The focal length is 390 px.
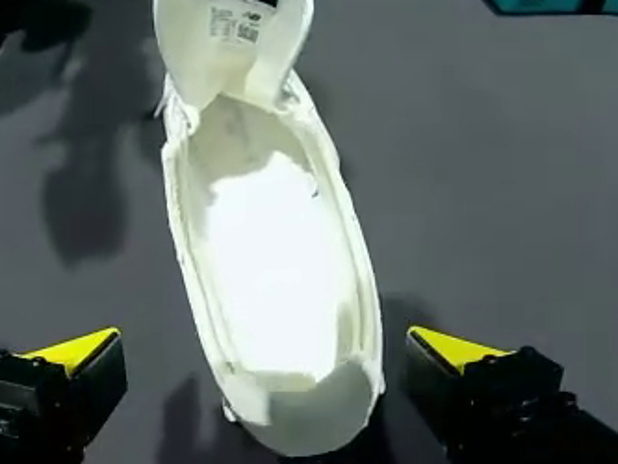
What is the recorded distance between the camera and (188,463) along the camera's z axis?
0.20 meters

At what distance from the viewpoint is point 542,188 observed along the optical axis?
265 mm

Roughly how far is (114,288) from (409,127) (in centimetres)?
24.7

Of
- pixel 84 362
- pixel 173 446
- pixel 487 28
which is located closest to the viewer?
pixel 84 362

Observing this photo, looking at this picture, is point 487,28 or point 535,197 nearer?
point 535,197

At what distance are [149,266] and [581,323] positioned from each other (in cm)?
30.6

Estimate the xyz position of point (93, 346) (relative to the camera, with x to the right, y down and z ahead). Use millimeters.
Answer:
(-58, 33, 94)

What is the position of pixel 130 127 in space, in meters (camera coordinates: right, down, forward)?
(-0.149, -0.088, 0.299)

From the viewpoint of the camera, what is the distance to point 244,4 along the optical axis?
0.452 feet

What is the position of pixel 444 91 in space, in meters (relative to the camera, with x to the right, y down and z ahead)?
(0.117, -0.114, 0.302)

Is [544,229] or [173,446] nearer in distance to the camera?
[173,446]

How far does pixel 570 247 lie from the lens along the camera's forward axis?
0.806 ft

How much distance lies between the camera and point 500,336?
22.6 centimetres

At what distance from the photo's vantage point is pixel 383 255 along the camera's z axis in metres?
0.25

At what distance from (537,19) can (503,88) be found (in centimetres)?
14.8

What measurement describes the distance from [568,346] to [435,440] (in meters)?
0.11

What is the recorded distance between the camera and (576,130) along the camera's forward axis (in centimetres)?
28.5

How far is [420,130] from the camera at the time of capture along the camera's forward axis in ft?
0.94

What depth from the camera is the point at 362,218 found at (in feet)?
0.86

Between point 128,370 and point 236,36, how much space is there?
0.678 feet

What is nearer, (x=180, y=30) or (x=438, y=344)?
(x=438, y=344)

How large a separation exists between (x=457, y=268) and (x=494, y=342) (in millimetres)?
55

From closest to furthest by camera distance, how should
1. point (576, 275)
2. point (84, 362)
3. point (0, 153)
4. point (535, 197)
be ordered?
point (84, 362)
point (576, 275)
point (535, 197)
point (0, 153)
